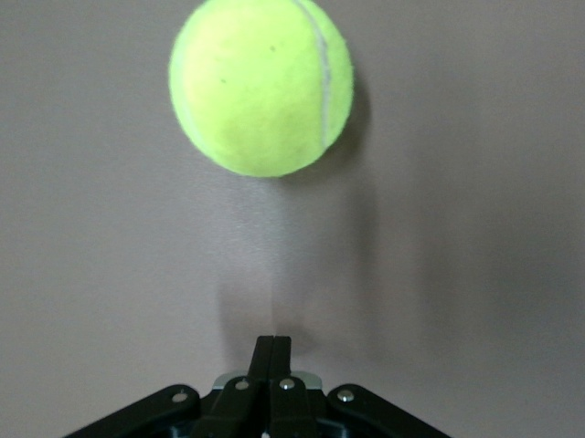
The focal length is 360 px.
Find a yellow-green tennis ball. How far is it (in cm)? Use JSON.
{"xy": [260, 72], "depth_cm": 10.4}
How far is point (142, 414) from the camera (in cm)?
10.2
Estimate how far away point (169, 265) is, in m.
0.161
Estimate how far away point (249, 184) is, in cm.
15.8
